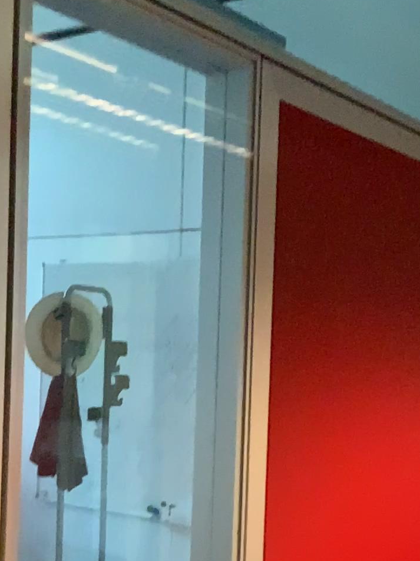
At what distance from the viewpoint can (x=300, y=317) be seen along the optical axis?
5.15ft

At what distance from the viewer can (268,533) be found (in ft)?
4.89

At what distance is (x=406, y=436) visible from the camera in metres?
1.86

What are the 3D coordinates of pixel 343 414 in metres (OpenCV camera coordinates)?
(0.24, 0.24, 1.67)

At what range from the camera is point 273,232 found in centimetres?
152

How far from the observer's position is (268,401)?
150 centimetres

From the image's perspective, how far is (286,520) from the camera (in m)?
1.54

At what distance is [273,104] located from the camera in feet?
5.03

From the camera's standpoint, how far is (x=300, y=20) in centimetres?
332

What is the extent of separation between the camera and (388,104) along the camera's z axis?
3.01 meters
